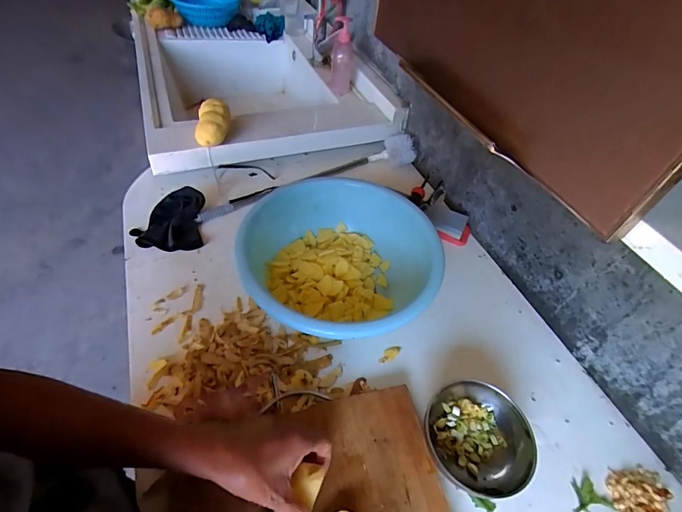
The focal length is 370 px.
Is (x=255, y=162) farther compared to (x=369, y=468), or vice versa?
(x=255, y=162)

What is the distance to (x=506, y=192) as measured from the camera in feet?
2.286

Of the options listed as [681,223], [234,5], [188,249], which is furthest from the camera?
[234,5]

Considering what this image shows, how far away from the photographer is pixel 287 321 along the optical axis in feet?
1.671

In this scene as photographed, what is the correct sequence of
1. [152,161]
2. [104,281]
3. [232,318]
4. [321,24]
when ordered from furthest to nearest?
[104,281] > [321,24] > [152,161] > [232,318]

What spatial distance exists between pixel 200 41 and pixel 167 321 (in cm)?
110.1

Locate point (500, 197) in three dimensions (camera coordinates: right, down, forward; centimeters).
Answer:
(30.8, -11.3, 70.8)

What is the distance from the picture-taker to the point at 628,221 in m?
0.205

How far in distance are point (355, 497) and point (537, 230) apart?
51.3 cm

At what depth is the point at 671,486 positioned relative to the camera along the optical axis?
520mm

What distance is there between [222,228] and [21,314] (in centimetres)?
147.2

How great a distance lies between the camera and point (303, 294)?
0.629 metres

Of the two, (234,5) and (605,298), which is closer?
(605,298)

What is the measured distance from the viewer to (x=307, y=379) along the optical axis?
55.5cm

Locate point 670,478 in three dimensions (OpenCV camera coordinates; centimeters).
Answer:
(47.4, 32.0, 52.8)

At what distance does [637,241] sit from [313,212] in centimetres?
56.8

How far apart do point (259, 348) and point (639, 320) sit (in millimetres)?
558

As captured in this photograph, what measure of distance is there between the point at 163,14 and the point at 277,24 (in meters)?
0.376

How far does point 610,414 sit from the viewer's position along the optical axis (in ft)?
1.891

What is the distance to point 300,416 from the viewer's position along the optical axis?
51.5 cm

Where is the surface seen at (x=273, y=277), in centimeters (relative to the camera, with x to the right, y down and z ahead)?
(-12.1, 3.9, 65.6)

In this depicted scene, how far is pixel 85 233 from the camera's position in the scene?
1759mm

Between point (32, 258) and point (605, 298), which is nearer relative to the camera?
point (605, 298)
